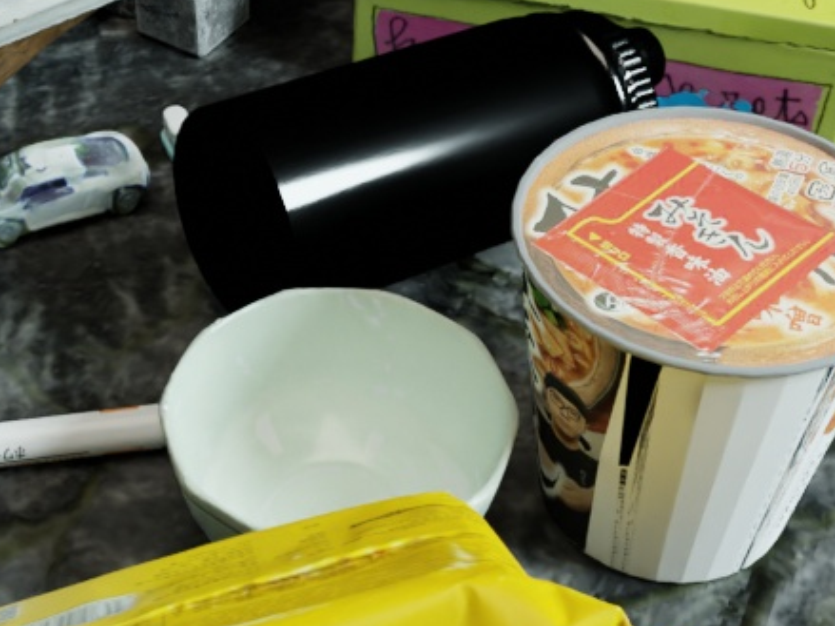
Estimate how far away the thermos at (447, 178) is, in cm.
68.6
